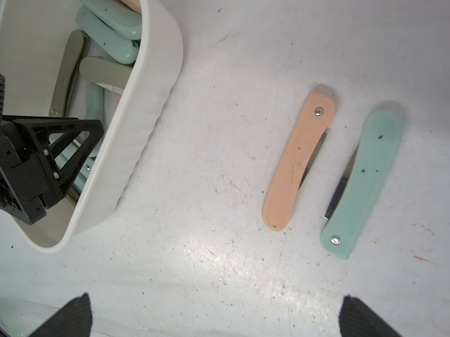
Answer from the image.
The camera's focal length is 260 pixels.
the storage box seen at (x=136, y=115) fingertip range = 147 mm
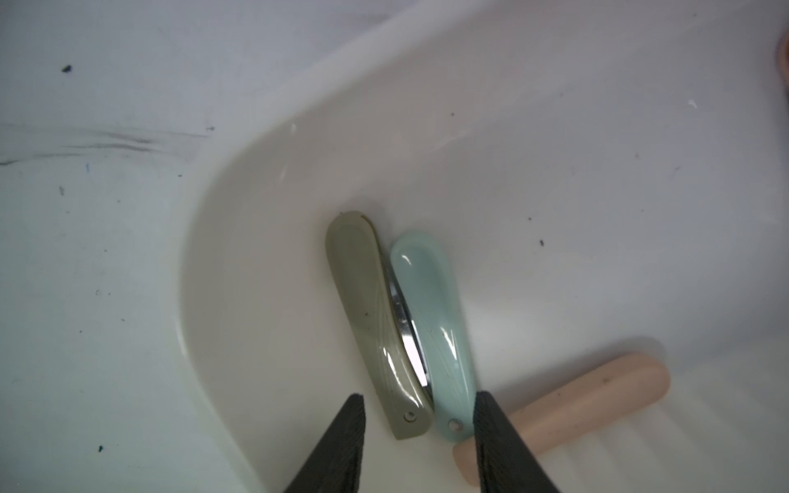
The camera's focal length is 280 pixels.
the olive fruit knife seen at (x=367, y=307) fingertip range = 35 mm
